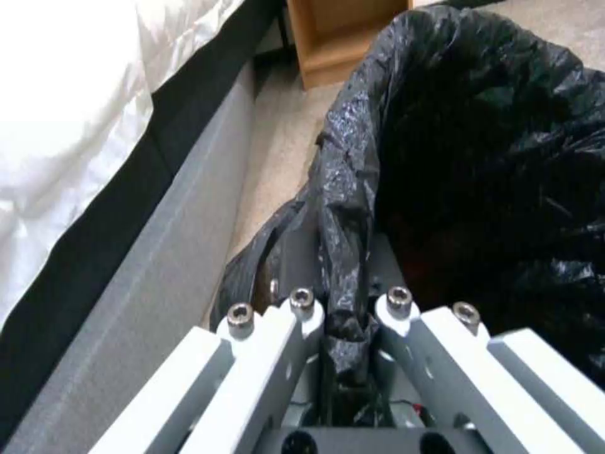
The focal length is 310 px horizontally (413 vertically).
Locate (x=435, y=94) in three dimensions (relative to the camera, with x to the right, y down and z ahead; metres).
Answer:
(0.070, -0.052, 0.159)

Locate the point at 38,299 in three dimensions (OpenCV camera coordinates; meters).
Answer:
(-0.294, 0.061, 0.343)

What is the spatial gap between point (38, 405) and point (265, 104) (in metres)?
0.97

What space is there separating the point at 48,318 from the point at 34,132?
0.530 ft

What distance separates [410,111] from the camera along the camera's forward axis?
0.526 feet

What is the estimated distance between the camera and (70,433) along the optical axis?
0.36 m

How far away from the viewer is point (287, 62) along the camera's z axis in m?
1.38

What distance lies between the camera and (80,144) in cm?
34.7

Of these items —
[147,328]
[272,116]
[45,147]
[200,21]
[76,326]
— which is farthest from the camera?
[272,116]

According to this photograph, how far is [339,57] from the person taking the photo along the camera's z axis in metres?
1.09

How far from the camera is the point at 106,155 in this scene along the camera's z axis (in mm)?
384

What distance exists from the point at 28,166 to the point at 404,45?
0.35m

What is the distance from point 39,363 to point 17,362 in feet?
0.08

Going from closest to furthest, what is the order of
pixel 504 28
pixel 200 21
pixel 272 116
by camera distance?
pixel 504 28
pixel 200 21
pixel 272 116

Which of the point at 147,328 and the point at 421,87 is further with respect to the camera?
the point at 147,328

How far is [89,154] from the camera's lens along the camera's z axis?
0.36 m

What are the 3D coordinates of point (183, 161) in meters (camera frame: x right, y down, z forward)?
(-0.234, -0.097, 0.615)

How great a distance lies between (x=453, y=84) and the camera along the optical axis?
6.25 inches

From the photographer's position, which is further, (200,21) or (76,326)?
(200,21)

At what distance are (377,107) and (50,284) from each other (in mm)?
406

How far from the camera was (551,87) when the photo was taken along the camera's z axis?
0.530 feet

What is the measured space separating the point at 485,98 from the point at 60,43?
1.284ft
